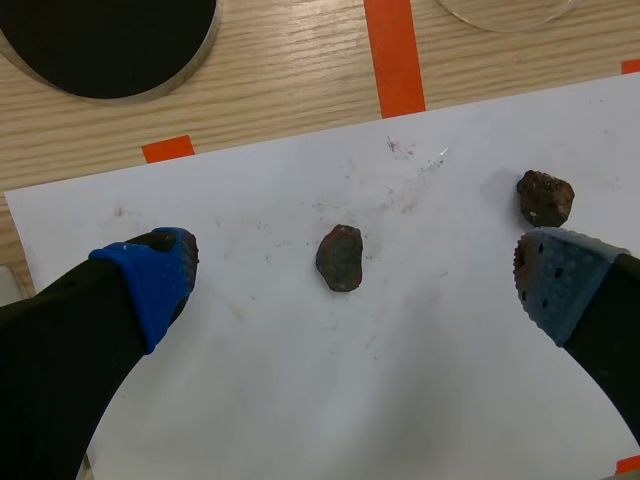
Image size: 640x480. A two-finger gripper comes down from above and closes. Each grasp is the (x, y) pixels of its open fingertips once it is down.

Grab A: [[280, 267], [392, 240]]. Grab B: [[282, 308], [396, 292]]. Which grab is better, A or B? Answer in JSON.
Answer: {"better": "A", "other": "slips"}

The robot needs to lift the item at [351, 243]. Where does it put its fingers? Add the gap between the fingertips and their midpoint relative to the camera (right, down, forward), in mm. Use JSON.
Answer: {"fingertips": [[289, 263], [382, 252]], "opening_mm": 42, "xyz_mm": [6, 5, 175]}

